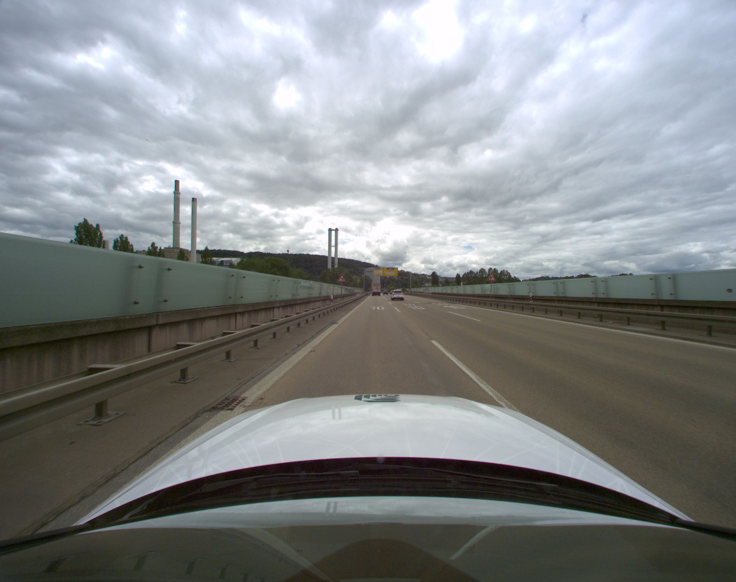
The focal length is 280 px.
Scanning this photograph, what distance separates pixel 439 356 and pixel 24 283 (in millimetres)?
6660

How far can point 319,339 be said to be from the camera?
350 inches

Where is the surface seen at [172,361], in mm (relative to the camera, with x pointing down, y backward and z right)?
(958, -3853, -2687)

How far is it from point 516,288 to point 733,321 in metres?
14.5

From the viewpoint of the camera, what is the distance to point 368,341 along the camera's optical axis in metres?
8.43

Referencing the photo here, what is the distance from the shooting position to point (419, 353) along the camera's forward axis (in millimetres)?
6723

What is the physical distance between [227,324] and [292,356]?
7.76 feet

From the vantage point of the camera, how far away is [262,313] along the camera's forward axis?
9890 millimetres

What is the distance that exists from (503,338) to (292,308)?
366 inches

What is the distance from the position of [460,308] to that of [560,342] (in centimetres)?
1591

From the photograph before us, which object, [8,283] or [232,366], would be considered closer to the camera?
[8,283]

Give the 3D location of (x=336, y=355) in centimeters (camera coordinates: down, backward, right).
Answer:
(151, -661, -73)

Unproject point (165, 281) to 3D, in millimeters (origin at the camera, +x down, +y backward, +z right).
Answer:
(-176, -5388, -3886)

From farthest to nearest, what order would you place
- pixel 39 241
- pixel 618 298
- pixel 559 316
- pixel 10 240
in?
pixel 559 316
pixel 618 298
pixel 39 241
pixel 10 240

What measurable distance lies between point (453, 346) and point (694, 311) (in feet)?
30.5

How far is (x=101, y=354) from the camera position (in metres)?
4.18

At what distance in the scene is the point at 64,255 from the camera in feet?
11.9

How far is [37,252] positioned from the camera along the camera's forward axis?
132 inches

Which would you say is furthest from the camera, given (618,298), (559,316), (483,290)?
(483,290)

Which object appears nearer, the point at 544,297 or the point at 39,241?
the point at 39,241

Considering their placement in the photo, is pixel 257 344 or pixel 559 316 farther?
pixel 559 316

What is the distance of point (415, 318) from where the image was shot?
1544 cm

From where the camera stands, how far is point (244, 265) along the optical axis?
72689 millimetres
